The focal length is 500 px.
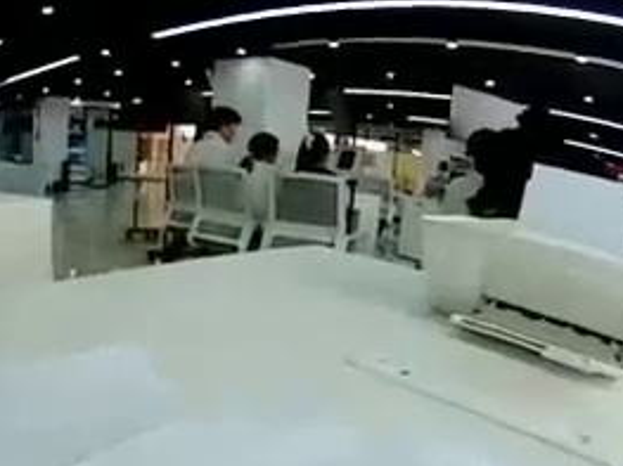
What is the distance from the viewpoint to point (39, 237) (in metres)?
1.923

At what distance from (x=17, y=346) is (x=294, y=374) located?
0.914 ft

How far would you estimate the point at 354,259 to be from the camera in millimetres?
1094

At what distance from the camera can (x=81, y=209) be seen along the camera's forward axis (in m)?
4.892

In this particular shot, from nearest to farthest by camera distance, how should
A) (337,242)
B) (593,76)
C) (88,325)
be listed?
(88,325) < (337,242) < (593,76)

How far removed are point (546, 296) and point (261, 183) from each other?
2.525 metres

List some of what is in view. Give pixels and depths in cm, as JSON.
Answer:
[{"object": "printer", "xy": [560, 294], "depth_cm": 66.6}]

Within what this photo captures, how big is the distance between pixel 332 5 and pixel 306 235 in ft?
8.697

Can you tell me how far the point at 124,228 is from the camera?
503.6 cm

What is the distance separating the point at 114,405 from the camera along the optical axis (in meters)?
0.343

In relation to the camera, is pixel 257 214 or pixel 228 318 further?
pixel 257 214

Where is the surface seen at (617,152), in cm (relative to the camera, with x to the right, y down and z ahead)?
(397.5, -126.2, 558.4)

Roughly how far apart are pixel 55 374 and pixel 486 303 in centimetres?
61.6

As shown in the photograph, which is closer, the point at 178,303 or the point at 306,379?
the point at 306,379

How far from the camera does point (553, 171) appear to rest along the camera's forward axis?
0.924m

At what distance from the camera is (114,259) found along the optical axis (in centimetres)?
430.5

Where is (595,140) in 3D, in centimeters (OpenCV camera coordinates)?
(370.4, -138.8, 570.1)

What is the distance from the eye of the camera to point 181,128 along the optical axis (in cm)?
500.8
